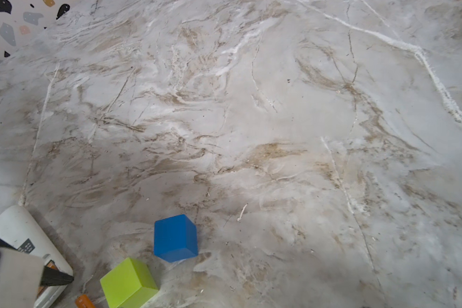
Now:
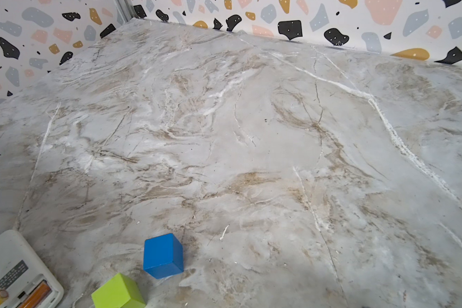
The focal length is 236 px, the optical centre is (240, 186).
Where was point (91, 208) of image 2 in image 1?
[97, 182]
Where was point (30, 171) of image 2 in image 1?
[32, 141]
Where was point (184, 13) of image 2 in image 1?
out of view
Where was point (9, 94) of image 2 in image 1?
[6, 54]
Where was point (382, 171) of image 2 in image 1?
[431, 143]
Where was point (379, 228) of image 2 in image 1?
[425, 212]
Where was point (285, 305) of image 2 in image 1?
[312, 297]
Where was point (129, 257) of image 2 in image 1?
[139, 237]
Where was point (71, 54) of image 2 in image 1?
[67, 6]
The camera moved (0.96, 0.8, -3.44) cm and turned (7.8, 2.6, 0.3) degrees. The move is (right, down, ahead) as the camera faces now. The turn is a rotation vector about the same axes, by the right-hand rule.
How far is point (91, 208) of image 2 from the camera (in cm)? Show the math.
Match in image 1: (97, 182)
Lens distortion: small
With the camera's turn undone = (97, 182) rotated by (-7.8, -2.6, -0.3) degrees = (81, 215)
Shift in x = 81 - 91 = -10 px
Pixels from centre = 81 - 240 = -159 px
Depth = (focal length * move right - pixels from centre * move ahead) / shift = (236 * 0.96 - (-159) * (-3.44)) / (-10) = (226.56 - 546.96) / (-10) = -320.4 / (-10) = 32.0 cm
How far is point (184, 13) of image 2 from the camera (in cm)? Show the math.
Match in image 1: out of view, so can't triangulate
Depth by eye: about 63.3 cm
